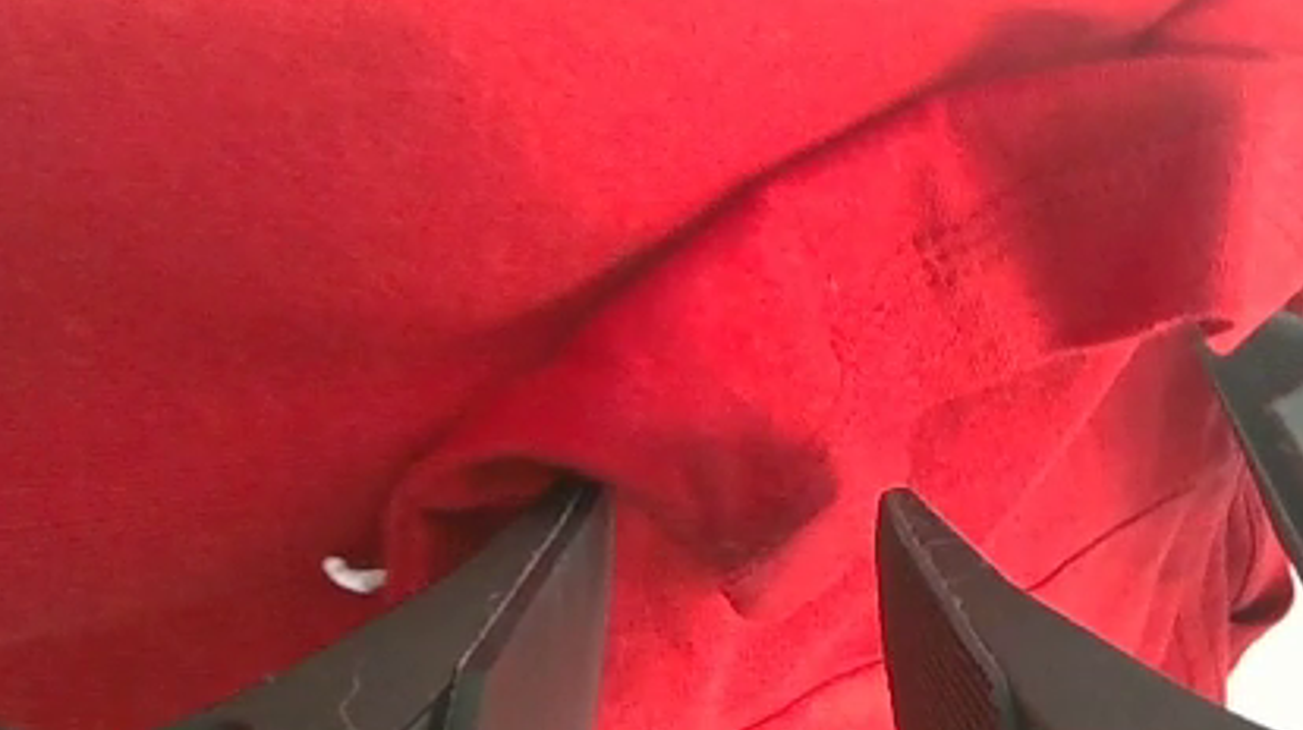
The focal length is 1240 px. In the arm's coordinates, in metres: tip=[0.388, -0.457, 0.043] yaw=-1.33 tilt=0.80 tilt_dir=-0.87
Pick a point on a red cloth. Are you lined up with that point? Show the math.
Red cloth: pixel (391, 67)
Where the gripper would land if lowered straight down: (731, 509)
Error right in the picture: about -0.029 m
Error up in the picture: about 0.058 m
Picture right, in the arm's axes = (cos(yaw), sin(yaw)) = (cos(-1.33), sin(-1.33)) = (0.238, -0.971)
Picture up, in the arm's axes = (-sin(yaw), cos(yaw)) = (0.971, 0.238)
Move = error right * picture right + error up * picture up = -0.029 * (0.238, -0.971) + 0.058 * (0.971, 0.238) = (0.049, 0.042) m
Target = tip + move = (0.388, -0.457) + (0.049, 0.042) = (0.437, -0.415) m
Length of the move = sqrt(0.049^2 + 0.042^2) = 0.065 m
Lined up (within 0.02 m)? 0.065 >= 0.02, so no
